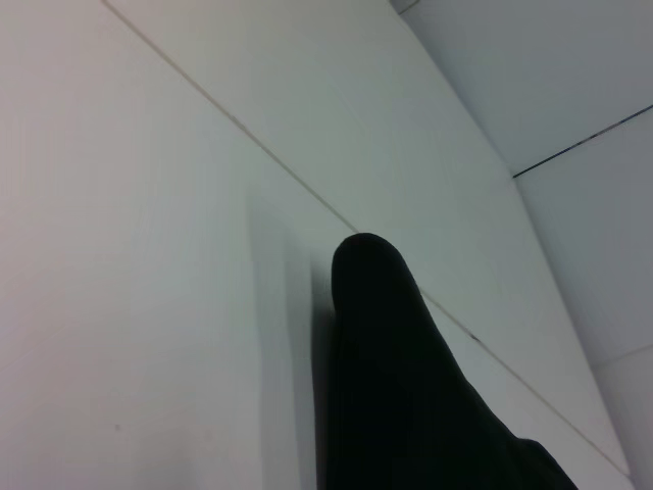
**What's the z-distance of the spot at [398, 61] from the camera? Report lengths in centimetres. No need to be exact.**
Approximately 73 centimeters.

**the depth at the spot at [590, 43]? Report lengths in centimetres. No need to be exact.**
Approximately 93 centimeters.

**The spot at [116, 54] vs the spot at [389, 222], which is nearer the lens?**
The spot at [116, 54].

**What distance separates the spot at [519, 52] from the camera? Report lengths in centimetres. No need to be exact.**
Approximately 95 centimeters.

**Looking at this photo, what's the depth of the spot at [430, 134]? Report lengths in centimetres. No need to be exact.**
Approximately 70 centimeters.

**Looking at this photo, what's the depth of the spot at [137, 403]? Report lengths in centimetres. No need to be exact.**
Approximately 18 centimeters.

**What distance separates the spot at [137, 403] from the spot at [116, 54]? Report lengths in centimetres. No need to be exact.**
Approximately 15 centimeters.

